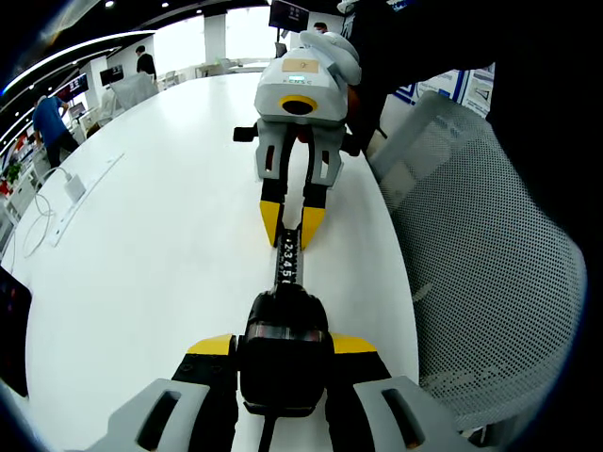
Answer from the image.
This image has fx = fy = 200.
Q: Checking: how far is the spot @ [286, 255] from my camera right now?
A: 206 mm
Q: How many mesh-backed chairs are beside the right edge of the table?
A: There is one mesh-backed chair beside the right edge of the table.
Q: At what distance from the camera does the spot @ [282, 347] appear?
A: 77 mm
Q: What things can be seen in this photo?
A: In view are a white table, two grippers with yellow-tipped fingers, a black object with a numbered strip, a grey mesh chair, a white power strip with a cable, and people and screens in the background.
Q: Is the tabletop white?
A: Yes, the tabletop is white.
